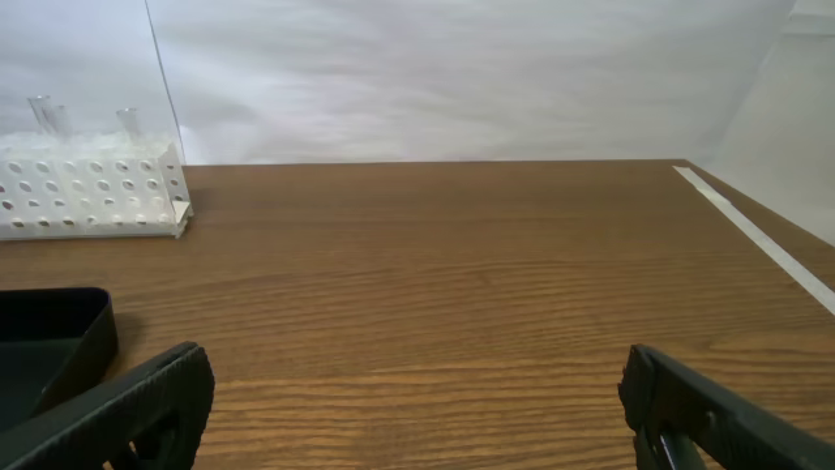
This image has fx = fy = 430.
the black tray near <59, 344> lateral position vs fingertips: 26.8 cm to the left
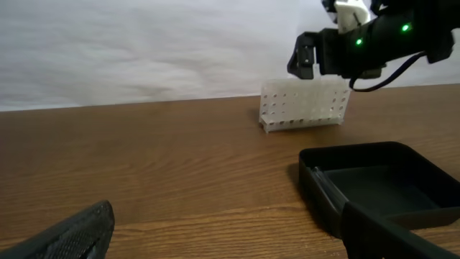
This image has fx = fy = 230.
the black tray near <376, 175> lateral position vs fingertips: 22.5 cm to the right
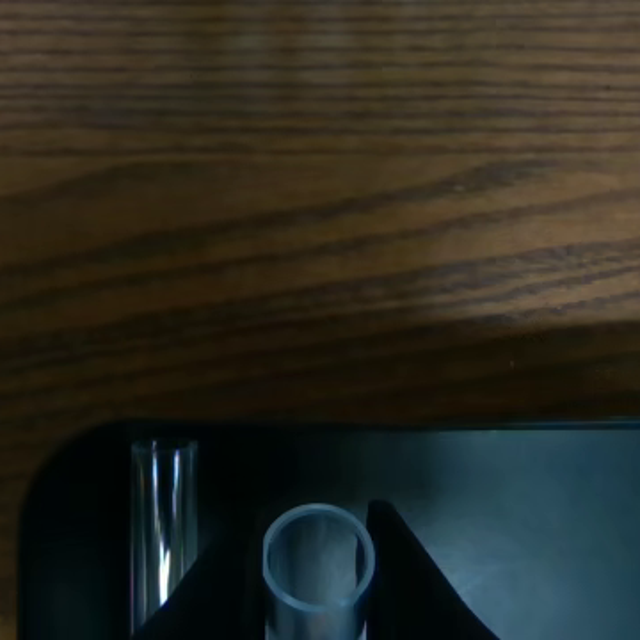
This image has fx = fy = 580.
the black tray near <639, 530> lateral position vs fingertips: 8.7 cm to the right
